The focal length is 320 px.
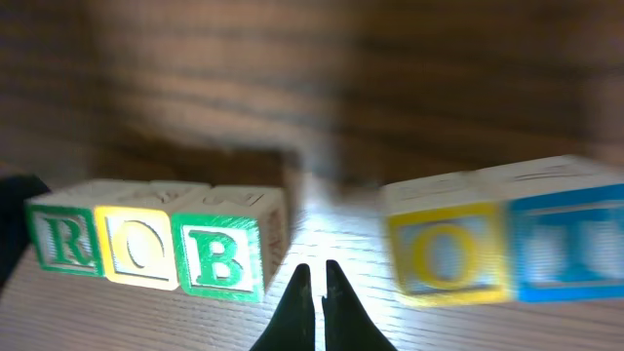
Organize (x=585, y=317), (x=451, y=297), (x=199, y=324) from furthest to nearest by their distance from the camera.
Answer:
(x=199, y=324)
(x=585, y=317)
(x=451, y=297)

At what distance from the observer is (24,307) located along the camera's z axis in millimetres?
173

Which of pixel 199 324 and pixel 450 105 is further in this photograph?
pixel 199 324

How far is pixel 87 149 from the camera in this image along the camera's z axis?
0.14m

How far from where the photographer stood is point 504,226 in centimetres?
8.0

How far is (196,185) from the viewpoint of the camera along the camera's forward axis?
128 mm

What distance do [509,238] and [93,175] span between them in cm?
16.1

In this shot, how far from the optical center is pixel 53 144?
0.14 metres

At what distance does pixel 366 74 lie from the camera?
106mm

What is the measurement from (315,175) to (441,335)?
0.266 ft

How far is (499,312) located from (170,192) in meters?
0.13

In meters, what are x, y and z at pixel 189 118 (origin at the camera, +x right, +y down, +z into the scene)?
(-0.047, -0.022, 0.124)

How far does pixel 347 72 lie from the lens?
10.8 centimetres

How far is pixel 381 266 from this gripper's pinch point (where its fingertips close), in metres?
0.04

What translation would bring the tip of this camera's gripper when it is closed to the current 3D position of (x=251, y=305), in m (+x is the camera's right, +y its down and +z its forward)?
(-0.026, 0.024, 0.046)

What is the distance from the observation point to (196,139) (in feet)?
0.41

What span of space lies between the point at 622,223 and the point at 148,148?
0.505 feet

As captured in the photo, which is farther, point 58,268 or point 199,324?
point 199,324

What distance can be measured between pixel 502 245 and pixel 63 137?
173 millimetres

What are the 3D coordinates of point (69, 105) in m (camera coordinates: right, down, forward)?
(-0.103, -0.029, 0.134)

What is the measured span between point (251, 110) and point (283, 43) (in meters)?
0.03

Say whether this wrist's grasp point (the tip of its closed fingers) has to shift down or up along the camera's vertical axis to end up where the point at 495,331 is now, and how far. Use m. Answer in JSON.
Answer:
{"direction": "down", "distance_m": 0.025}

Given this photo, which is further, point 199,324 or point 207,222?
point 199,324

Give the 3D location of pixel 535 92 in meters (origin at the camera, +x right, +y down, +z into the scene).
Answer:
(0.070, -0.025, 0.097)

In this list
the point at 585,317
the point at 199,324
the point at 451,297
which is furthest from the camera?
the point at 199,324

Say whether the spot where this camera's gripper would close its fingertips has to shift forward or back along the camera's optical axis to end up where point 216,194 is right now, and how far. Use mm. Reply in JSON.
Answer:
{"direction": "forward", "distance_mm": 22}

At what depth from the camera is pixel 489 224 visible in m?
0.08
